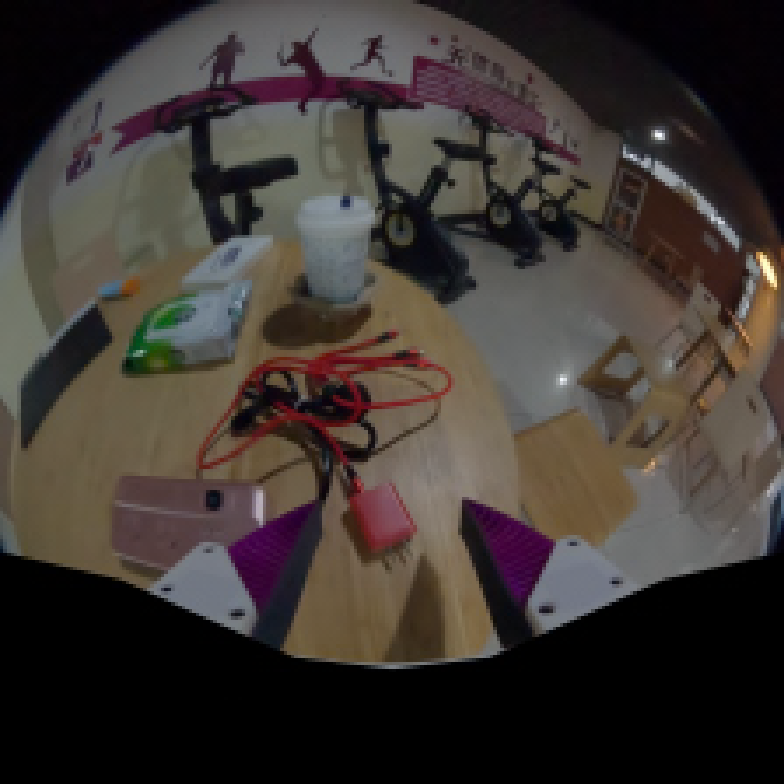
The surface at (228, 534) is 1.2 inches above the table.
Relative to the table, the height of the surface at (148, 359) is 0.7 inches.
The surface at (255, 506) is 1.2 inches above the table.
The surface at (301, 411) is 1.1 inches above the table.
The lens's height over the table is 9.7 inches.
